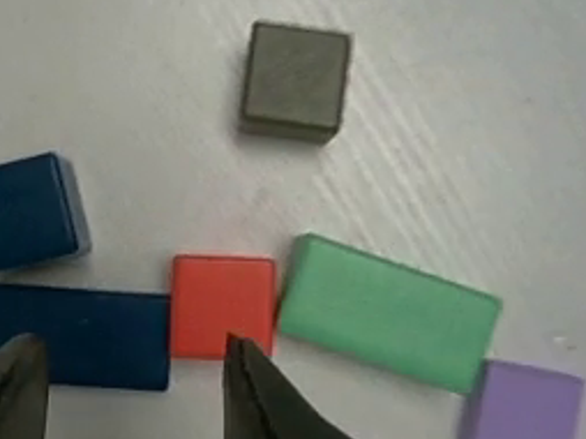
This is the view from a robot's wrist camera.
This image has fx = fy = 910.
**Which way would you flick the blue brick at (107, 338), left or right from the camera's view, to widen its gap to the green brick at (404, 320)?**
left

**If you cut out the green brick at (404, 320) and the blue cube at (24, 204) and pasted them in a row keeping their left-to-right order, which would be leftmost, the green brick at (404, 320) or the blue cube at (24, 204)?**
the blue cube

**Turn the image a quarter turn counterclockwise. Which of the blue brick at (107, 338) or the blue cube at (24, 204) would then be further left?**
the blue cube

